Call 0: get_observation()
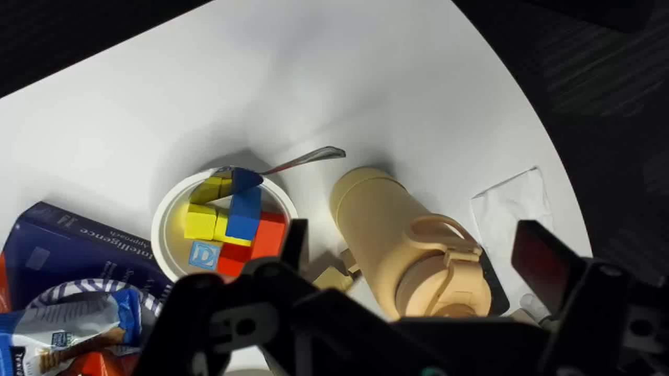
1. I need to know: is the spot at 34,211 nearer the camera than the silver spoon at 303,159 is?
no
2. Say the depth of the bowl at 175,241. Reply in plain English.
In camera coordinates, the bowl at 175,241 has a depth of 42.4 cm.
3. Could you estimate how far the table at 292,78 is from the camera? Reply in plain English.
The table at 292,78 lies at roughly 43.1 cm from the camera.
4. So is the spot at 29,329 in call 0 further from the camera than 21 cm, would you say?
yes
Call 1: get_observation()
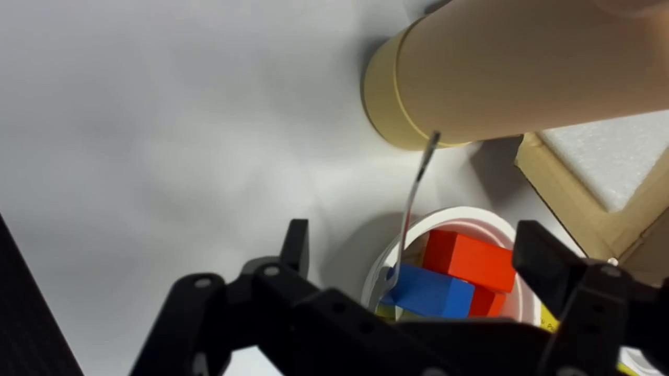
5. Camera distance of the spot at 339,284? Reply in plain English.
The depth of the spot at 339,284 is 28.7 cm.
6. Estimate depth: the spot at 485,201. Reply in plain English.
The spot at 485,201 lies at roughly 35.0 cm from the camera.
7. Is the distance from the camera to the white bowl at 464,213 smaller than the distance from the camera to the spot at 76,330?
no
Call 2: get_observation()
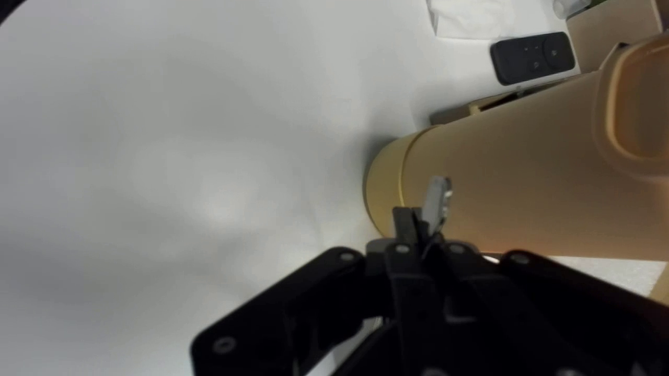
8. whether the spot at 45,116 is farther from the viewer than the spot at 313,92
no
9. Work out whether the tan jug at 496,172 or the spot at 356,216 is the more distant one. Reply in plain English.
Seen from the camera, of the tan jug at 496,172 and the spot at 356,216 the further one is the spot at 356,216.
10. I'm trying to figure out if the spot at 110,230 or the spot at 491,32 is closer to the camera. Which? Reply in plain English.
Weighing the spot at 110,230 against the spot at 491,32 for camera distance, the nearer is the spot at 110,230.
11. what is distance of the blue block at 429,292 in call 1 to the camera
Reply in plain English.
The blue block at 429,292 in call 1 lies at roughly 24.7 cm from the camera.
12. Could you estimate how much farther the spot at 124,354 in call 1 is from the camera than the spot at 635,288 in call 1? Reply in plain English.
With the spot at 635,288 in call 1 set to zero depth, the spot at 124,354 in call 1 sits at 11.6 cm.
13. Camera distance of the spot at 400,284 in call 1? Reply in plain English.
The estimated depth of the spot at 400,284 in call 1 from the camera is 26.4 cm.
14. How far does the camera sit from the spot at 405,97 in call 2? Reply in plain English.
The range from the camera to the spot at 405,97 in call 2 is 33.1 cm.
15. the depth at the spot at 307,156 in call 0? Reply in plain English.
The spot at 307,156 in call 0 sits 31.9 cm from the camera.
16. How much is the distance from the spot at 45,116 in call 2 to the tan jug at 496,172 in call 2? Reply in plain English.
The distance separating the spot at 45,116 in call 2 and the tan jug at 496,172 in call 2 is roughly 24.0 cm.
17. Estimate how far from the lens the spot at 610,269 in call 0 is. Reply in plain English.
The spot at 610,269 in call 0 appears at a camera distance of 11.5 cm.
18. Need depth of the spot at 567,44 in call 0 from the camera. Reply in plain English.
The depth of the spot at 567,44 in call 0 is 128.0 cm.
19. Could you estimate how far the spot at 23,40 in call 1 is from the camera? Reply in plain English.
Relative to the camera, the spot at 23,40 in call 1 sits at a depth of 20.8 cm.
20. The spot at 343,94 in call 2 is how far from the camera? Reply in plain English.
Seen from the camera, the spot at 343,94 in call 2 lies at a depth of 30.0 cm.
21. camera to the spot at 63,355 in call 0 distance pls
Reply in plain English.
The camera sees the spot at 63,355 in call 0 at a depth of 38.6 cm.
